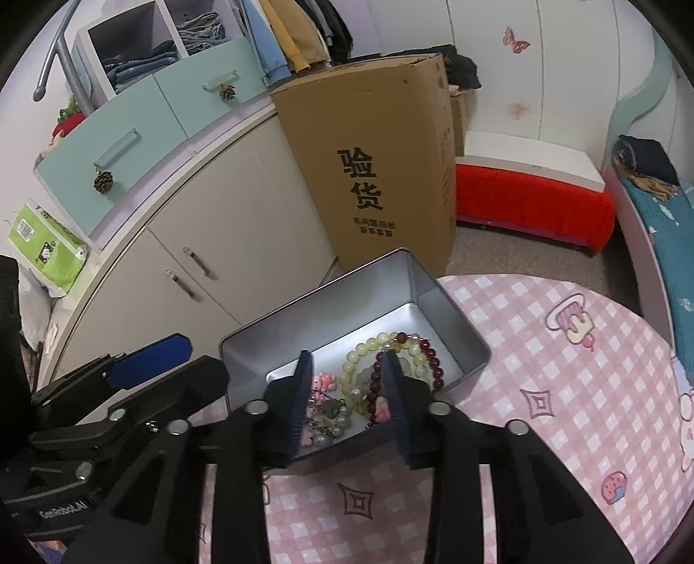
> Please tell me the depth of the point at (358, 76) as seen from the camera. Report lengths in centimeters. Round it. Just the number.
47
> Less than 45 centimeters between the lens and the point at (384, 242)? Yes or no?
no
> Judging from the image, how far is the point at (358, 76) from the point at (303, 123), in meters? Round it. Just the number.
0.24
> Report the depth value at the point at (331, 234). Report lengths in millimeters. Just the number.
1036
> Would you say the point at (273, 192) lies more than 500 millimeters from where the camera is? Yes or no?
yes
